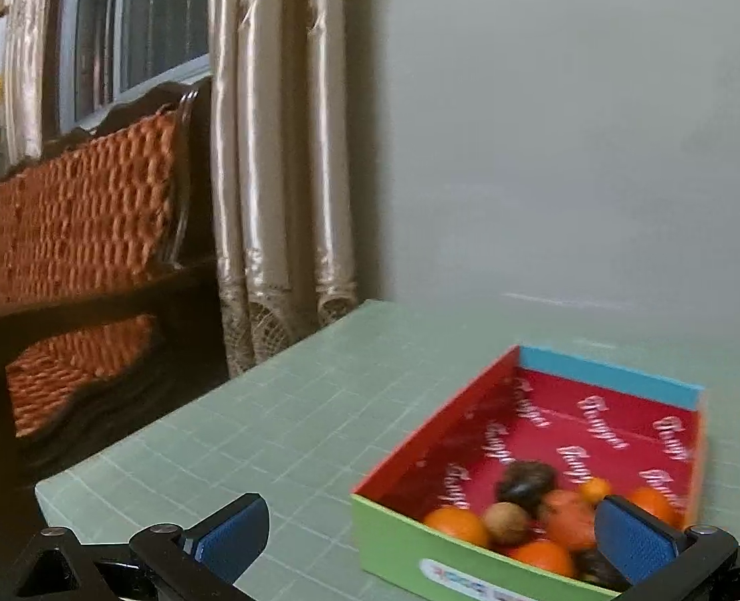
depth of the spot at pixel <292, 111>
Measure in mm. About 695 millimetres from the camera.
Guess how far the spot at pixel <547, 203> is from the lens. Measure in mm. 622 millimetres.
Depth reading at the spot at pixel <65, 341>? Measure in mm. Its depth is about 1037 millimetres.
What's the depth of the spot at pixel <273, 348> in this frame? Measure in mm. The camera is 733 millimetres from the spot at pixel <273, 348>.
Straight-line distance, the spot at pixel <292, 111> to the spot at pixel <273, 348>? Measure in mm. About 351 millimetres, straight-line.
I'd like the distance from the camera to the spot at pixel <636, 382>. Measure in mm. Its depth is about 354 millimetres.
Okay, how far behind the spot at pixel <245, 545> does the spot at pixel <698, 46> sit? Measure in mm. Looks like 348 millimetres.
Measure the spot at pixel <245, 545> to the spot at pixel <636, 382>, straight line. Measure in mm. It comes to 346 millimetres.
